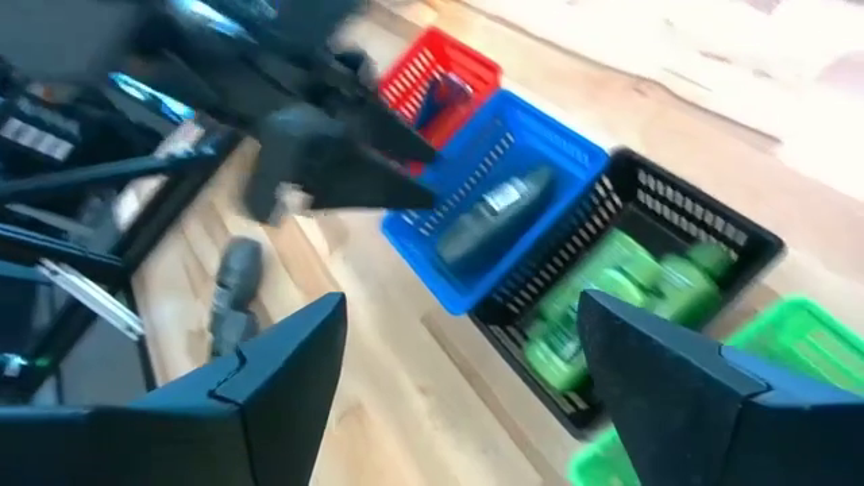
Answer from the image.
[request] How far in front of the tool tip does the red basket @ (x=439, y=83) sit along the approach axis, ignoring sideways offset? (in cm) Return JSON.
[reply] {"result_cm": 36.4}
